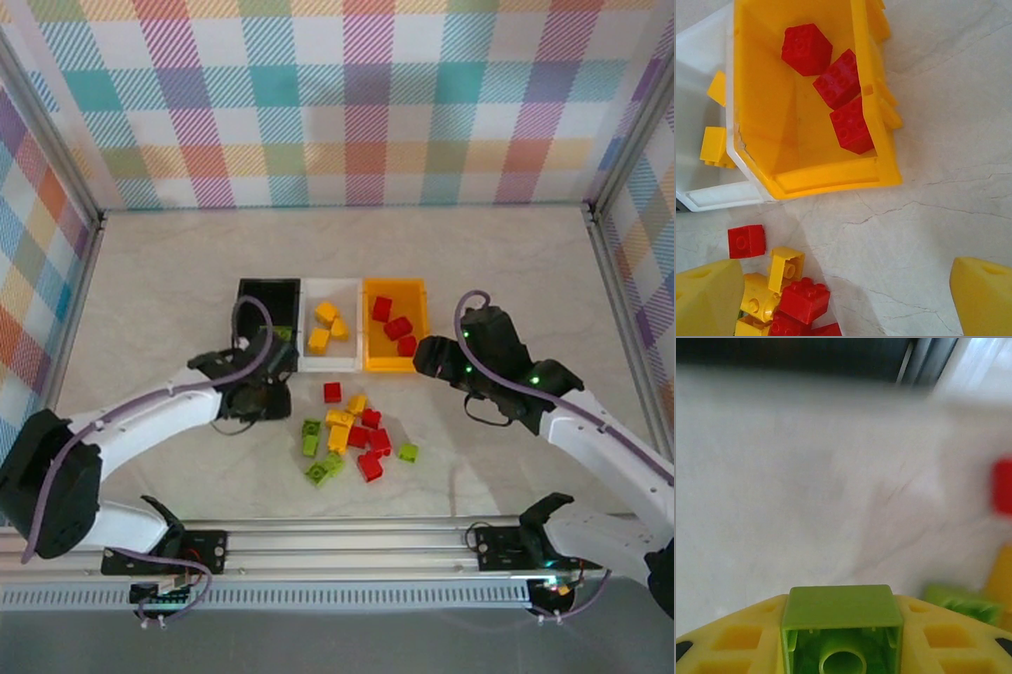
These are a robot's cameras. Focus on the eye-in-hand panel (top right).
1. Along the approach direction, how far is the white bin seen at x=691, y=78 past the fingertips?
Approx. 26.3 centimeters.
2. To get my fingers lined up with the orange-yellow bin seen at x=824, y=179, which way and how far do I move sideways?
Left: 1.6 centimeters.
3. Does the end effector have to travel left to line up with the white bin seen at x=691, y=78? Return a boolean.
True
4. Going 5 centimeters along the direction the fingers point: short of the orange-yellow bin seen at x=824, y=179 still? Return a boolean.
True
